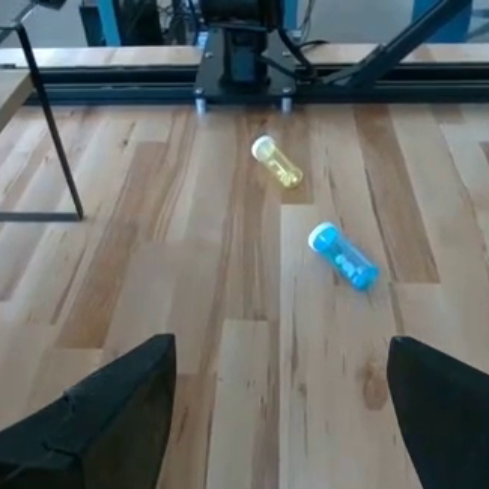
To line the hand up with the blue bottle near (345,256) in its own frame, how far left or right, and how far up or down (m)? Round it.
Right 0.07m and down 0.07m.
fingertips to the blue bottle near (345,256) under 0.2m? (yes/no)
no
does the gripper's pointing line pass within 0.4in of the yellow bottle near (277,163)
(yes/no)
no
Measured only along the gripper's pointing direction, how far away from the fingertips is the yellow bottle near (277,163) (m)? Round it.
0.42m.
